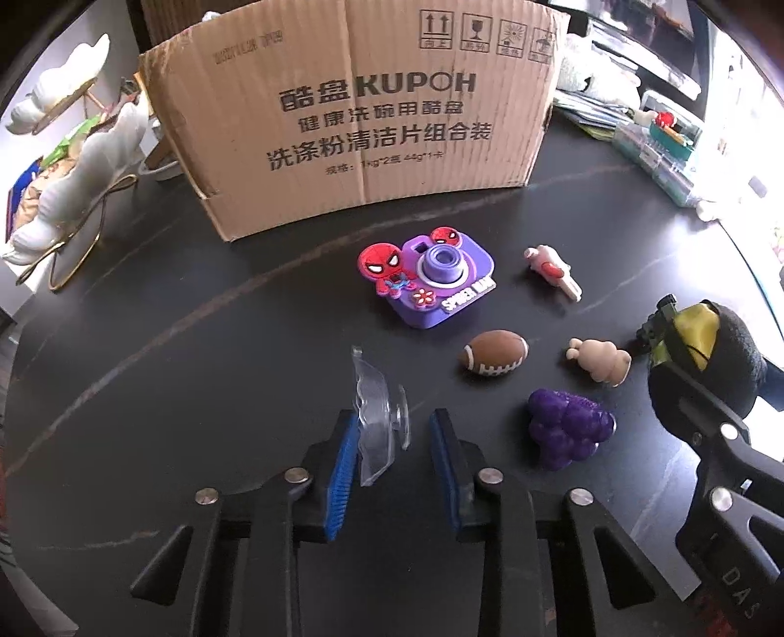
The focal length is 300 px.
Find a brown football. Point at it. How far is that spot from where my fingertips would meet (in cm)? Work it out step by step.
Where the fingertips would meet: pixel (391, 419), depth ≈ 13.1 cm
Brown football: pixel (495, 360), depth ≈ 12.5 cm
Ahead = object depth − fingertip depth = 12.5 − 13.1 = -0.6 cm
Right of the fingertips ≈ 4.5 cm
Down from the fingertips ≈ -2.6 cm
Distance = √(ahead² + right² + down²) = √((-0.6)² + 4.5² + (-2.6)²) = 5.2 cm
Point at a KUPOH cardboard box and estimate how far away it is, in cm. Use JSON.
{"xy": [363, 128], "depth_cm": 13.9}
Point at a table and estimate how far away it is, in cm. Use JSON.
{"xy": [196, 392], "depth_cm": 14.0}
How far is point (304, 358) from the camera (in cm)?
14.7
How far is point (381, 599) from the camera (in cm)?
9.4
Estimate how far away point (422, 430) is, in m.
0.13
